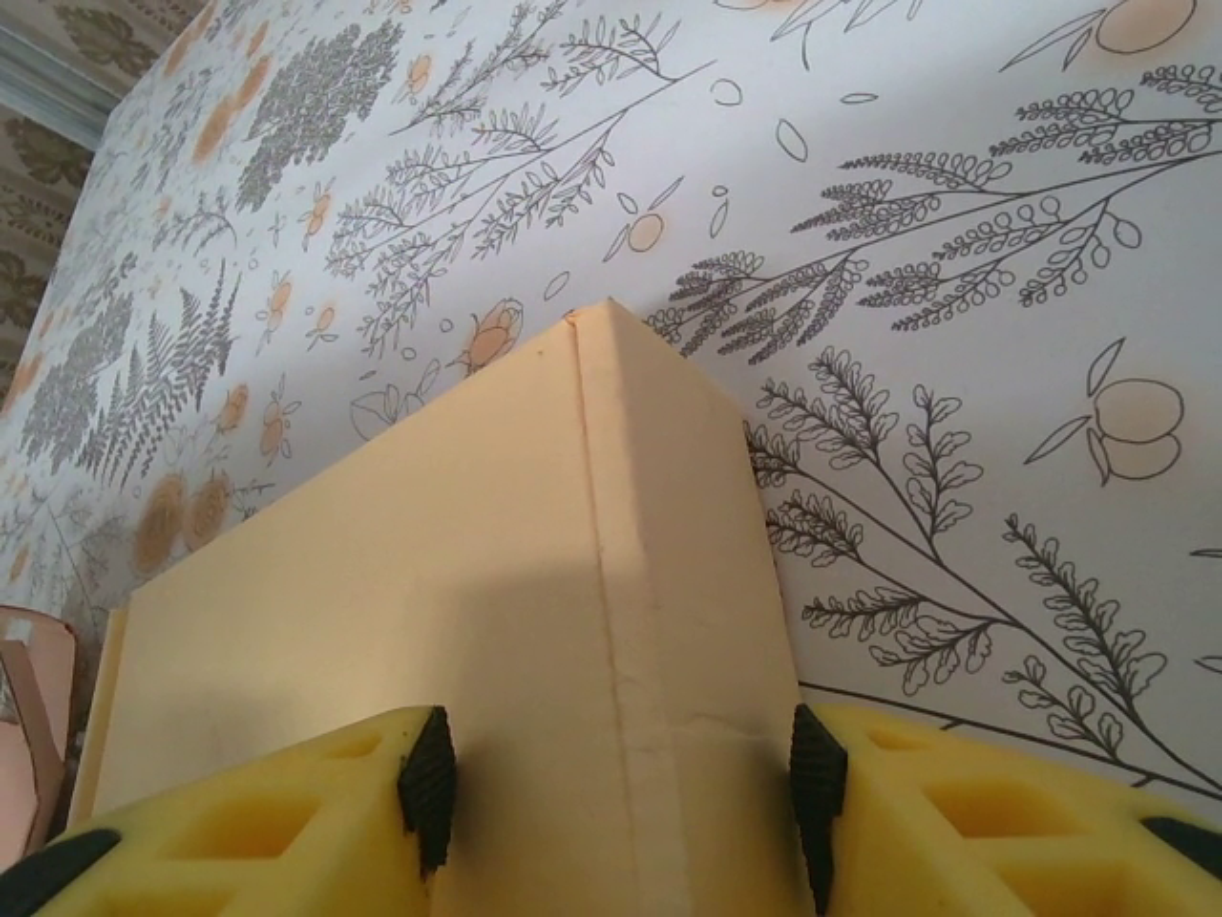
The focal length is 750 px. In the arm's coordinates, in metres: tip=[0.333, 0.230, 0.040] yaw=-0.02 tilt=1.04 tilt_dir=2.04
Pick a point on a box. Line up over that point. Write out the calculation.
Box: at (575, 575)
Going straight down, the gripper lands at: (626, 742)
Offset right in the image ≈ 0.002 m
Offset up in the image ≈ 0.018 m
Image right, in the arm's axes = (cos(yaw), sin(yaw)) = (cos(-0.02), sin(-0.02)) = (1.000, -0.020)
Image up, in the arm's axes = (-sin(yaw), cos(yaw)) = (0.020, 1.000)
Move = offset right · image right + offset up · image up = 0.002 · (1.000, -0.020) + 0.018 · (0.020, 1.000) = (0.002, 0.018) m
New position = tip + move = (0.333, 0.230) + (0.002, 0.018) = (0.335, 0.248) m
Distance to move = √(0.002² + 0.018²) = 0.018 m
Lined up before the move (within 0.02 m)? 0.018 < 0.02, so yes
